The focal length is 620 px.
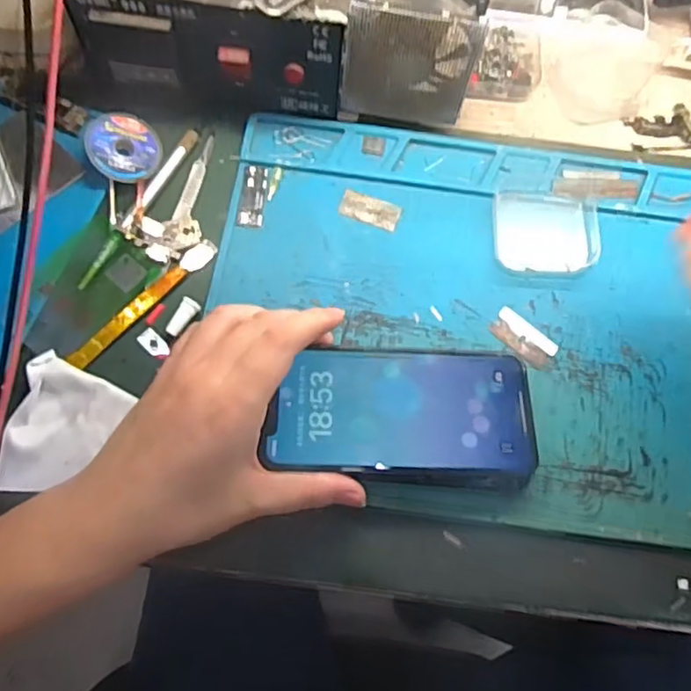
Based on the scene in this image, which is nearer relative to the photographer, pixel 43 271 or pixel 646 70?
pixel 43 271

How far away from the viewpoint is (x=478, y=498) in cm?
33.1

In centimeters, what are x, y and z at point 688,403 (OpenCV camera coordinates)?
(20.0, 3.4, 36.0)

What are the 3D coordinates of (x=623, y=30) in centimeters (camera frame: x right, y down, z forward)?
(20.4, -23.1, 45.3)

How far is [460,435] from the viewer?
329 millimetres

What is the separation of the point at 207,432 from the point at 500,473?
0.156 meters

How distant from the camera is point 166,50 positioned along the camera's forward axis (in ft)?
1.212

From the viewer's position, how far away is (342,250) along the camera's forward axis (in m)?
0.387

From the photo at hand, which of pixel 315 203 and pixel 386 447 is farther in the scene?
pixel 315 203

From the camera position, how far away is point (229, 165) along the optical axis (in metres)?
0.403

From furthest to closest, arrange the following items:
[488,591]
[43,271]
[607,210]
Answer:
[607,210], [43,271], [488,591]

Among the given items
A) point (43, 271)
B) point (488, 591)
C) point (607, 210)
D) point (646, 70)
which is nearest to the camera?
point (488, 591)

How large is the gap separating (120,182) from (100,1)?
0.100 m

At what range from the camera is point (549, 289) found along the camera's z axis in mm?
382

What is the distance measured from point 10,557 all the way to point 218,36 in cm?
29.4

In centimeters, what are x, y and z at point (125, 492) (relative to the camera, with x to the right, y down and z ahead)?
(-9.9, 6.6, 27.7)

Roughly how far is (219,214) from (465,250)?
0.515ft

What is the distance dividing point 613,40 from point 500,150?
0.135 meters

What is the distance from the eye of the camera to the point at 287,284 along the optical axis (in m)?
0.375

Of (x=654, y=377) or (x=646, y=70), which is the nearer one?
(x=654, y=377)

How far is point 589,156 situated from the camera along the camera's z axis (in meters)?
0.421

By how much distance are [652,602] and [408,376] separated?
0.563 feet

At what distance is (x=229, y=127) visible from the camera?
0.415 meters
